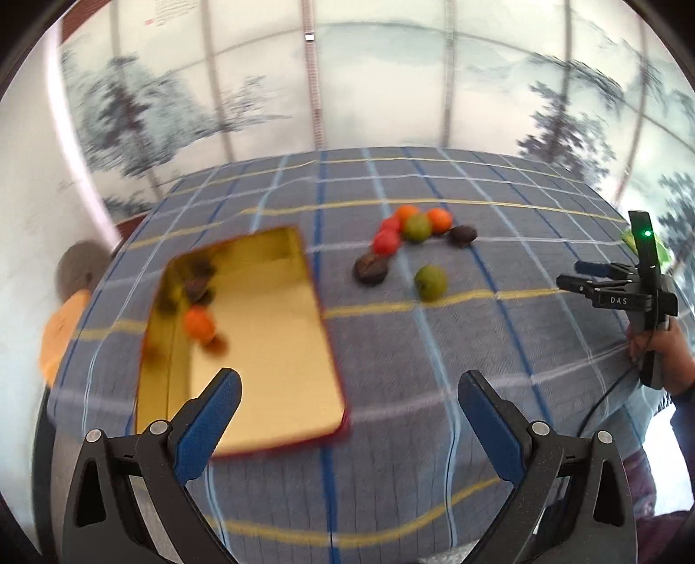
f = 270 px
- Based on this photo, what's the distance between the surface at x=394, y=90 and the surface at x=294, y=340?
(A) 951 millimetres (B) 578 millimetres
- A
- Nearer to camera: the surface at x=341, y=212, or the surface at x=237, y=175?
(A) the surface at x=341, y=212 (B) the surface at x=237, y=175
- A
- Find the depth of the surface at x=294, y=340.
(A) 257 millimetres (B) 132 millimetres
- A
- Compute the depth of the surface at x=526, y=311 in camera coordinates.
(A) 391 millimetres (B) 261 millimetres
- B
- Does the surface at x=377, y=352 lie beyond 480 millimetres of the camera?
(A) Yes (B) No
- B
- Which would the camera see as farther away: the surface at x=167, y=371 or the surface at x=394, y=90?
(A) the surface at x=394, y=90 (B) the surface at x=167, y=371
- A
